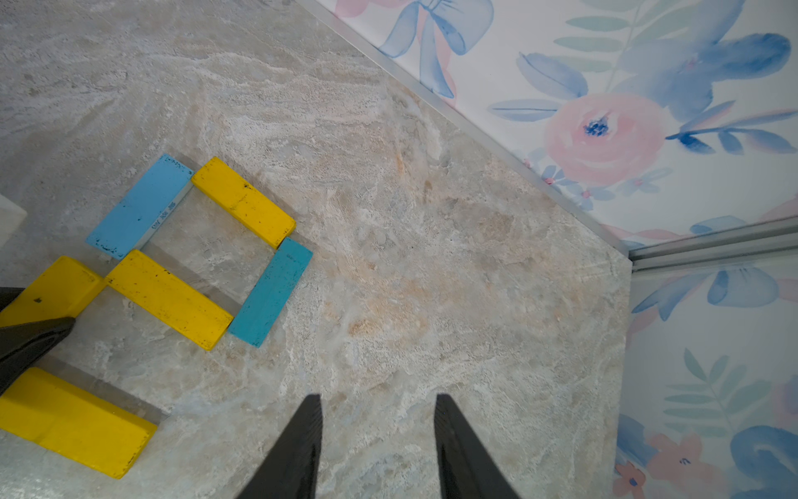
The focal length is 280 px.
How long is a straight line from the fingertips to the light blue bar at 129,226, in centimetres? Leave out the unit.
24.7
How long is a straight line from the fingertips to the yellow bar at 139,277, in centimetres? Leave out the unit.
22.5
How long is a straight line from the fingertips to the yellow block at 51,413, in centimetres? Leave out the unit.
24.4
